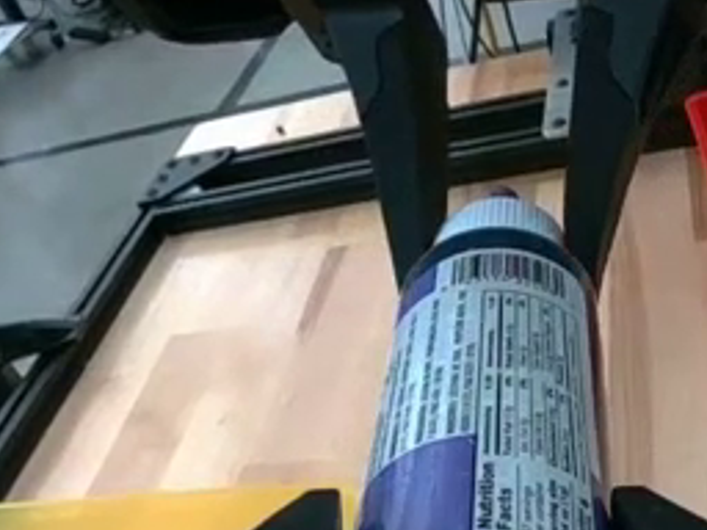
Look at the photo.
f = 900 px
The depth gap between the surface at 611,40 and the farther surface at 211,227 is forty-nine centimetres.
Taking the surface at 595,111 as the reference, the surface at 51,443 is farther away by thirty-four centimetres.
Relative to the camera, the surface at 550,144 sits at a depth of fifty-five centimetres.
In this photo, of the surface at 628,393 and the surface at 628,84, the one closer to the camera is the surface at 628,84.
